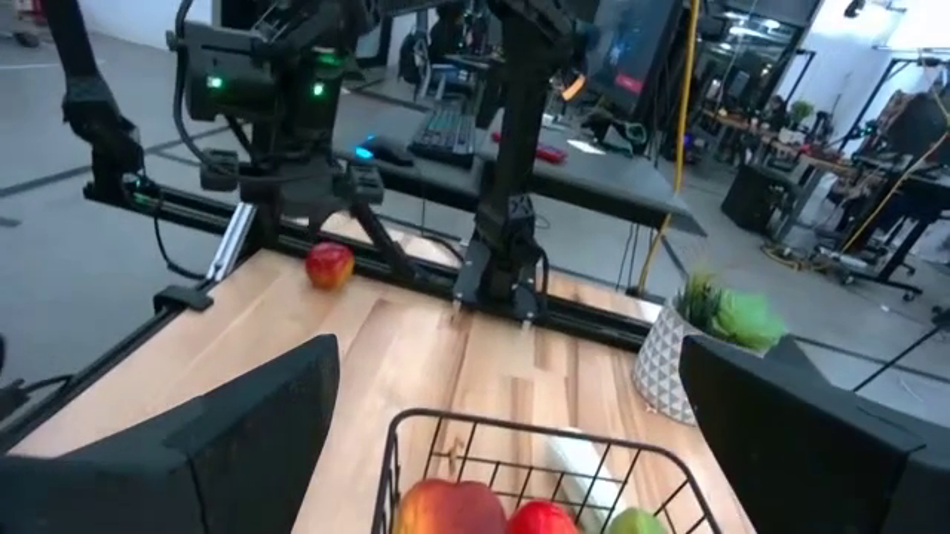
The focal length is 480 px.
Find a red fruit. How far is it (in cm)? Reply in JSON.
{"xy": [447, 506], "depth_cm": 26.4}
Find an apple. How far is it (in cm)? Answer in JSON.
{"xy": [328, 264], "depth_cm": 64.5}
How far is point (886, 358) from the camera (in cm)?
321.9
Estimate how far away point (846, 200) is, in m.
4.497
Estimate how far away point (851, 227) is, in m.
4.419
